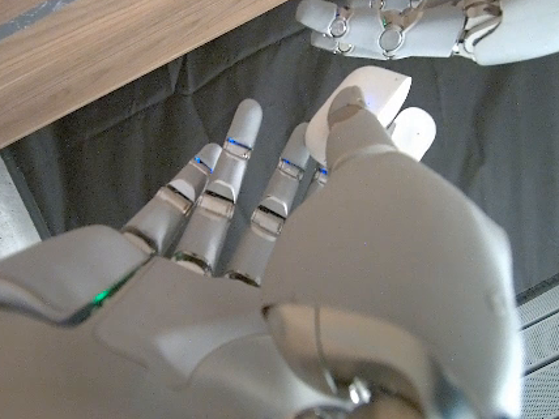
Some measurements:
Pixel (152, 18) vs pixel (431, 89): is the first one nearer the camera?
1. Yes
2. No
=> 1. Yes
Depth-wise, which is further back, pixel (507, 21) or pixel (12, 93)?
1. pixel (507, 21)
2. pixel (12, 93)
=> 2. pixel (12, 93)
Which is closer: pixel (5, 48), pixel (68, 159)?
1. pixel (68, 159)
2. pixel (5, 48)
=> 2. pixel (5, 48)
